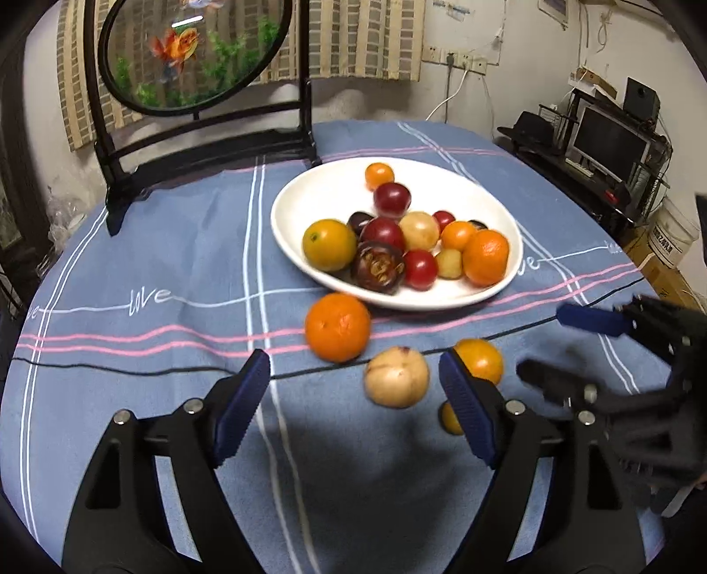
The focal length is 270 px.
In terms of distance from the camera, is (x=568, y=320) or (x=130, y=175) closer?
(x=568, y=320)

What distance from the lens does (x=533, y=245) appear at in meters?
0.268

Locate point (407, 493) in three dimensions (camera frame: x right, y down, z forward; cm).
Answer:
(3.2, 12.5, 12.0)

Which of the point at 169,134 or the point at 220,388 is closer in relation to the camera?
the point at 220,388

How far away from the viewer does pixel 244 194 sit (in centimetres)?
33.3

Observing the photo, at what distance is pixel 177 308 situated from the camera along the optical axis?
0.192m

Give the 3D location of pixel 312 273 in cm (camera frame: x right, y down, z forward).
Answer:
(-2.9, -0.5, 19.1)

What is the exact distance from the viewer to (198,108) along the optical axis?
0.293m

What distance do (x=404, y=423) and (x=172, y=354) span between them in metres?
0.169

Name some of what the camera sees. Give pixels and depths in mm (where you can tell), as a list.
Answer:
- smaller orange fruit (479,361): 150 mm
- black stand (305,96): 336 mm
- white plate (486,194): 295 mm
- monitor (609,141)
- pale round fruit (396,375): 150 mm
- large orange (484,257): 191 mm

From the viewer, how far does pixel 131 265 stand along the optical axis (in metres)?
0.237

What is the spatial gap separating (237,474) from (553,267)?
0.340 meters

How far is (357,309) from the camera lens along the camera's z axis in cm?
17.1

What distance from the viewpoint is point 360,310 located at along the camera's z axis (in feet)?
0.563

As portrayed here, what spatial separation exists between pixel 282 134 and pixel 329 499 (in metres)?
0.449

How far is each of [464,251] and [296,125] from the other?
3.227 ft

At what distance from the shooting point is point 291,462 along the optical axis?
0.433 ft

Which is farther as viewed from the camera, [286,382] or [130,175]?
[130,175]
